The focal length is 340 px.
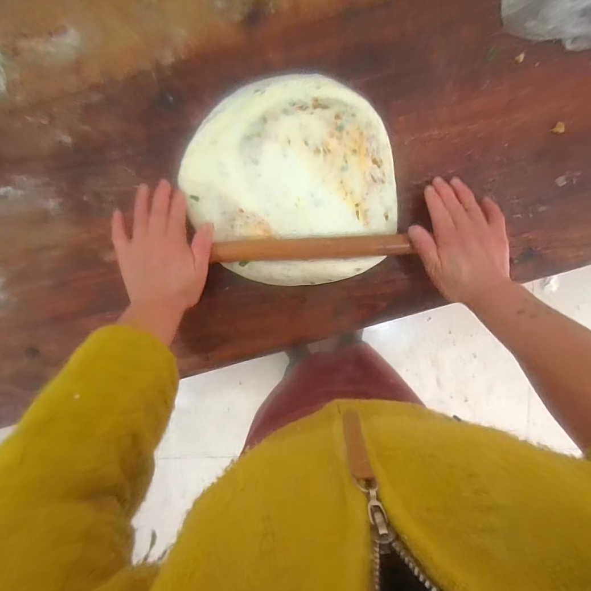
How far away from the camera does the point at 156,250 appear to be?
0.401 metres

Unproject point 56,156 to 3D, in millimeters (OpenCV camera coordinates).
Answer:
(-323, -188, 455)

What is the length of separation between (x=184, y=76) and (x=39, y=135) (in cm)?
21.0

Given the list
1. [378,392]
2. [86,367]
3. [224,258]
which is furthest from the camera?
[378,392]

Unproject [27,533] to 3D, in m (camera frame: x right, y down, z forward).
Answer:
(-0.151, 0.134, 0.190)

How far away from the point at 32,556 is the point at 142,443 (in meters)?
0.122

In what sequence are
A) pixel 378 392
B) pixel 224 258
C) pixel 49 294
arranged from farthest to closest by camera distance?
pixel 378 392 → pixel 49 294 → pixel 224 258

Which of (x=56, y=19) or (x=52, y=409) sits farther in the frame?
(x=56, y=19)

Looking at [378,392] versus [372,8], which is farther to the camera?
[378,392]

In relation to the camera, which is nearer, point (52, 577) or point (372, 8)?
point (52, 577)

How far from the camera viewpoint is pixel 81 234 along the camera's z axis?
18.36 inches

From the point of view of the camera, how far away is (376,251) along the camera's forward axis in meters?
0.428

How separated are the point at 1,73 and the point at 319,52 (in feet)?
1.377

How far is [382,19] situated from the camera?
0.427 metres

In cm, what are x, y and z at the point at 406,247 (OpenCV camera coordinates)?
(13.8, -5.9, 41.8)

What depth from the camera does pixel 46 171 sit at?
0.457m

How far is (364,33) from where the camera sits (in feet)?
1.412

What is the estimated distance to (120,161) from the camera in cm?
45.4

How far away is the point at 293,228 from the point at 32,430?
330mm

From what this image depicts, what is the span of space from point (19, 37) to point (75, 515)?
0.574m

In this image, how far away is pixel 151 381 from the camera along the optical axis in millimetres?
321

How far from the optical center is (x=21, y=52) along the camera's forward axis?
44.3cm

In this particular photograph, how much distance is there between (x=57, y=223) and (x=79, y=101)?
16.5 cm
